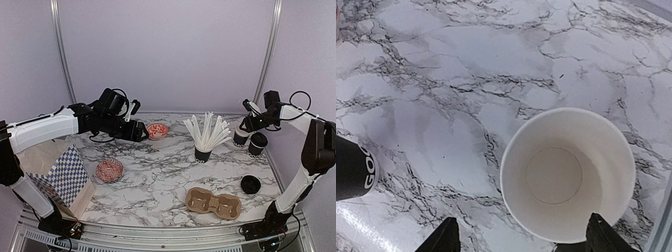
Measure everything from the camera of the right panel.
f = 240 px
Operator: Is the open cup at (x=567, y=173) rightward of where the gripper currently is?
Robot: Yes
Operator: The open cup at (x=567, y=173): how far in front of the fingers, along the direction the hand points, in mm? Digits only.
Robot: 121
